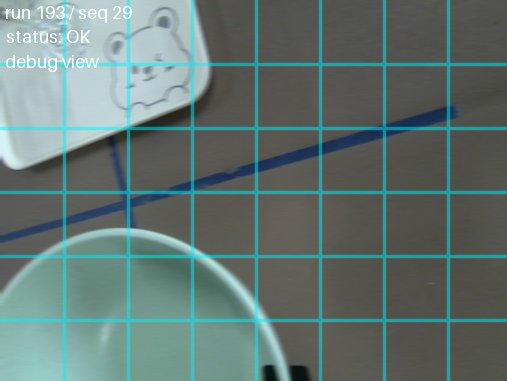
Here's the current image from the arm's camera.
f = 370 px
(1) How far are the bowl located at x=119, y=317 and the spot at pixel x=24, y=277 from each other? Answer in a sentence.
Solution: From the bowl located at x=119, y=317 to the spot at pixel x=24, y=277 it is 1.9 in.
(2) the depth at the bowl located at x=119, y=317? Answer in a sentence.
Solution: The bowl located at x=119, y=317 has a depth from the camera of 7.5 in.
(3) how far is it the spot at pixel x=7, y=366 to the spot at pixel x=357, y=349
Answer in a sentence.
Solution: Going straight from the spot at pixel x=7, y=366 to the spot at pixel x=357, y=349 covers 10.0 in.
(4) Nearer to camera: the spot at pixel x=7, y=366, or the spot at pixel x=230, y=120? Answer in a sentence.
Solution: Of the spot at pixel x=7, y=366 and the spot at pixel x=230, y=120, the lower depth value goes to the spot at pixel x=7, y=366.
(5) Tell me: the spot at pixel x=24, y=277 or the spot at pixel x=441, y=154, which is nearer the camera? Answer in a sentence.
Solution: Weighing the spot at pixel x=24, y=277 against the spot at pixel x=441, y=154 for camera distance, the nearer is the spot at pixel x=24, y=277.
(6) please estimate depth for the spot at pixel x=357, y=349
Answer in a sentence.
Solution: The camera is separated from the spot at pixel x=357, y=349 by 12.3 in.
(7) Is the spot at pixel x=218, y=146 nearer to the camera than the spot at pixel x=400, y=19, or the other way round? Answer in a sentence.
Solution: The spot at pixel x=400, y=19 and the spot at pixel x=218, y=146 differ in depth, and the closer of them is the spot at pixel x=400, y=19.
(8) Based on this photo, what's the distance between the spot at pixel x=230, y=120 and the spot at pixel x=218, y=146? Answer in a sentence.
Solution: The actual distance between the spot at pixel x=230, y=120 and the spot at pixel x=218, y=146 is close to 1.1 in.
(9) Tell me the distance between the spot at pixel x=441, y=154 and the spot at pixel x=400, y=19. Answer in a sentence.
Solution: The straight-line distance between the spot at pixel x=441, y=154 and the spot at pixel x=400, y=19 is 4.3 in.
